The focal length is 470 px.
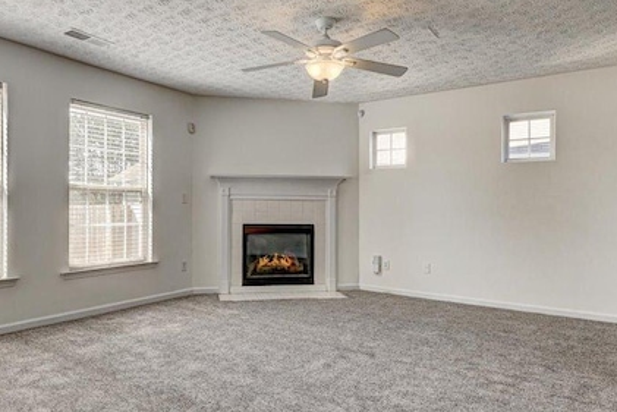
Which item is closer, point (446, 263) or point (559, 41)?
point (559, 41)

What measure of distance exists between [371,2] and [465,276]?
3622mm

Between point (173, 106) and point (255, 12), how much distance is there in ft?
8.55

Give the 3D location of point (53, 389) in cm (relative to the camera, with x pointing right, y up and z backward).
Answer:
(-156, -112, -277)

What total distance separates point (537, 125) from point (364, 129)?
2096 millimetres

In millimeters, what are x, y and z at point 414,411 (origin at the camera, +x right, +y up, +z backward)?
(575, -1132, -2635)

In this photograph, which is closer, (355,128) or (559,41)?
(559,41)

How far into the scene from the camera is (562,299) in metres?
5.22

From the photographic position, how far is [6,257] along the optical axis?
4.01 metres

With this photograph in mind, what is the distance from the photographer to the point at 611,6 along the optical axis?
3.54m

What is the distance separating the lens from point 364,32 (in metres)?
3.93

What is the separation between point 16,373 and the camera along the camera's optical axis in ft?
9.95

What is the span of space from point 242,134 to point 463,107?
2.75m

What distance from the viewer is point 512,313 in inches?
208

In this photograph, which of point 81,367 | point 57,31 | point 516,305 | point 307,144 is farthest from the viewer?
point 307,144

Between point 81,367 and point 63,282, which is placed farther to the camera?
point 63,282

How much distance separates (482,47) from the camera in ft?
14.4

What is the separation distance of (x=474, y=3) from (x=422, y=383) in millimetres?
2616

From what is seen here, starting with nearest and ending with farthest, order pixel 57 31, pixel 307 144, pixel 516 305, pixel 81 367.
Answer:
pixel 81 367 → pixel 57 31 → pixel 516 305 → pixel 307 144

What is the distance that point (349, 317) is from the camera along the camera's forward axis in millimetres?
4897

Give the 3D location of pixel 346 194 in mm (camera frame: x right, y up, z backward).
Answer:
(506, 159, -6550)

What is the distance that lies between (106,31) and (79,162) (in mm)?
1462

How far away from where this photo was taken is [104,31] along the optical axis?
3.86m
